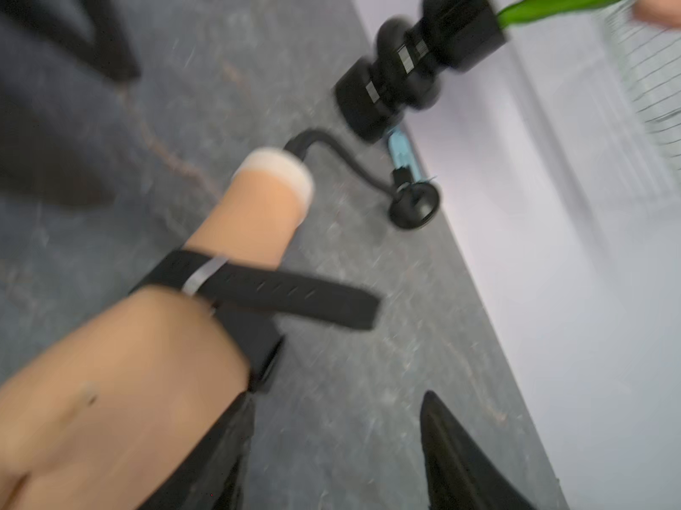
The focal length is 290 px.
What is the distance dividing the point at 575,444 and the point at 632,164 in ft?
1.354

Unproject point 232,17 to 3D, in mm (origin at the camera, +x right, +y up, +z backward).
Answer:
(-106, 217, -273)

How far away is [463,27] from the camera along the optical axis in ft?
0.830

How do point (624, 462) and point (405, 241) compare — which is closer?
point (405, 241)

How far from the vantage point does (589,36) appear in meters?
0.389

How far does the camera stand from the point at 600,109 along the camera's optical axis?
0.396m

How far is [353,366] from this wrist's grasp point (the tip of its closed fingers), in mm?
153

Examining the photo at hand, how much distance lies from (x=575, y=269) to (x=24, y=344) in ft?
1.907

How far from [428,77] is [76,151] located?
31.8cm

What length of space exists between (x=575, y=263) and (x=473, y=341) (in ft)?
0.619

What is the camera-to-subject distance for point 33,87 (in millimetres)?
143

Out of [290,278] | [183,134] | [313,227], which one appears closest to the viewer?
[290,278]

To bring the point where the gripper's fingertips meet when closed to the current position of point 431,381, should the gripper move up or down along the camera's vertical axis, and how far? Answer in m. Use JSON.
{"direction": "down", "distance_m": 0.082}

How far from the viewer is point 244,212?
141mm

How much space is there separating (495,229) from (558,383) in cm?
25.3

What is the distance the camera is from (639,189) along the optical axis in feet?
1.273

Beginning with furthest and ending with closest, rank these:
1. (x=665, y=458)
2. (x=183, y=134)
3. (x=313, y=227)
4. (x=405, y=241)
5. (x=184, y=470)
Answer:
(x=665, y=458)
(x=405, y=241)
(x=313, y=227)
(x=183, y=134)
(x=184, y=470)

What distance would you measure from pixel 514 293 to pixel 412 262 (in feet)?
0.758

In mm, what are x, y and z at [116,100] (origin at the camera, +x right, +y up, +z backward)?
(-138, 88, -170)

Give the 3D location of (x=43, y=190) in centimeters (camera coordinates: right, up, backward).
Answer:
(-14.3, 2.9, -13.3)

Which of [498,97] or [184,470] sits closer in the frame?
[184,470]

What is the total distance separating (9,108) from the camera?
133 mm

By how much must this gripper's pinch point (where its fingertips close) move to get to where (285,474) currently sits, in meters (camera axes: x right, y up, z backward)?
(-0.032, -0.076, -0.080)

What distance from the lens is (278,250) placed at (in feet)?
0.495

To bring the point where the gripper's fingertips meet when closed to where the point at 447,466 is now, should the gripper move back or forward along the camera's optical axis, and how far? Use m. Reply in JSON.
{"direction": "back", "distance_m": 0.022}

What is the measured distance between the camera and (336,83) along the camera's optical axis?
1.249 ft

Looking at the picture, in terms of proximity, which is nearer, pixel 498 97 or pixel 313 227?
pixel 313 227
